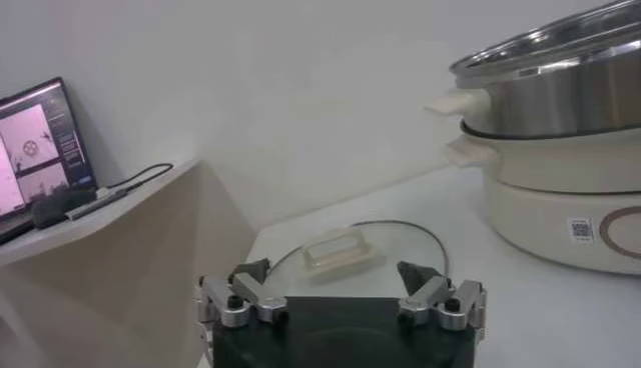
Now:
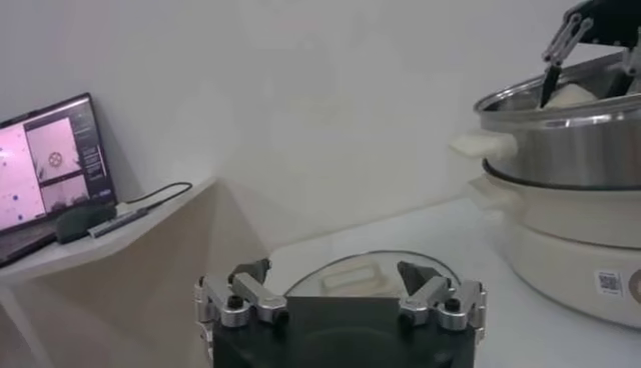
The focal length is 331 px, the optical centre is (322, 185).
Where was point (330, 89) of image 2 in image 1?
[308, 63]
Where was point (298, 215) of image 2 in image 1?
[284, 193]
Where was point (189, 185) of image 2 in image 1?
[170, 166]
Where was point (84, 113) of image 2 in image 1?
[57, 99]
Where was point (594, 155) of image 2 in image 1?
[563, 101]
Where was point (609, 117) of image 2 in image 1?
[578, 60]
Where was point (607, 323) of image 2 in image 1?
[581, 271]
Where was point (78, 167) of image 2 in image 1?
[55, 155]
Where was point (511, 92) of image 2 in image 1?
[487, 54]
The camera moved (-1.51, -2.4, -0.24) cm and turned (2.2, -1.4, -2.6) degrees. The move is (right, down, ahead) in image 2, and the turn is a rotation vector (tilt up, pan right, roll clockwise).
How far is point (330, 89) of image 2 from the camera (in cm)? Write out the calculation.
In image 1: (308, 63)
Lens distortion: small
Without the rotation = (308, 63) rotated by (-2.2, 1.4, 2.6) degrees = (321, 77)
Shift in y = 77 - 89 = -12 px
Pixels from centre = 77 - 185 = -108 px
Depth = (focal length * move down - pixels from centre * move ahead) / shift = (331 * (-2.4) - (-108) * (-0.24)) / (-12) = (-794.4 - 25.92) / (-12) = -820.32 / (-12) = 68.4 cm
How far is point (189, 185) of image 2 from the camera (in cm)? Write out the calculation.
In image 1: (170, 166)
Lens distortion: small
Without the rotation = (170, 166) rotated by (-2.2, 1.4, 2.6) degrees = (181, 172)
Shift in y = 172 - 185 = -13 px
Pixels from centre = 172 - 185 = -13 px
Depth = (focal length * move down - pixels from centre * move ahead) / shift = (331 * (-2.4) - (-13) * (-0.24)) / (-13) = (-794.4 - 3.12) / (-13) = -797.52 / (-13) = 61.3 cm
